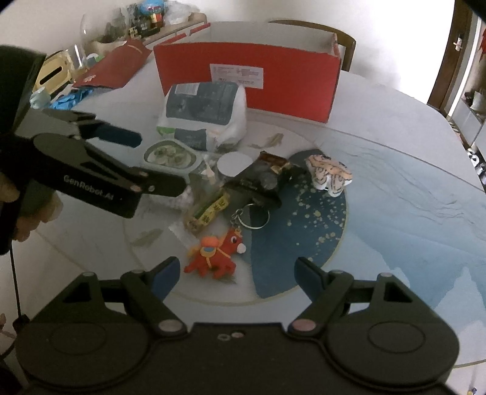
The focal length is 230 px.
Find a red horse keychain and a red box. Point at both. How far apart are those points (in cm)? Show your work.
Red horse keychain: pixel (213, 254), depth ≈ 18.3 cm
Red box: pixel (287, 67), depth ≈ 25.0 cm
Offset across the image ≈ 23.7 cm
Depth offset = 25.0 - 18.3 = 6.7 cm
Distance = sqrt(offset across the image^2 + depth offset^2) = sqrt(23.7^2 + 6.7^2) = 24.6 cm
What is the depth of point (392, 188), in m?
0.23
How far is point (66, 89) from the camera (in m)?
0.52
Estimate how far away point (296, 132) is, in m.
0.29
